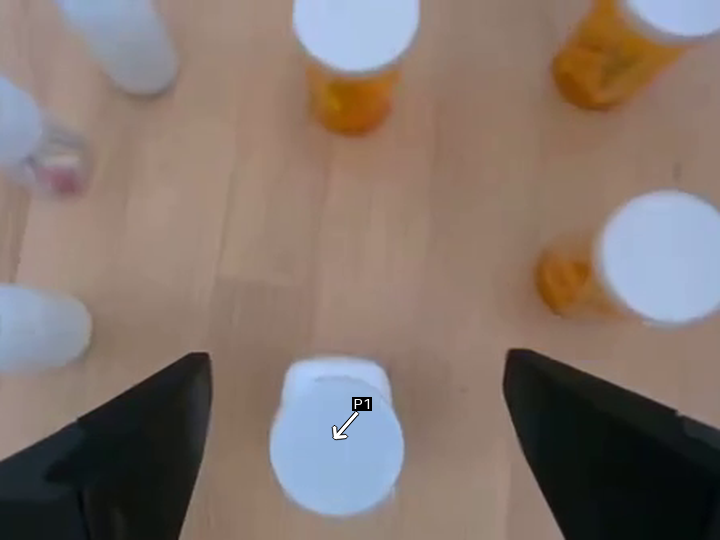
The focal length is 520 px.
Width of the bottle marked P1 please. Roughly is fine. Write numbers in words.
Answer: Four centimetres.
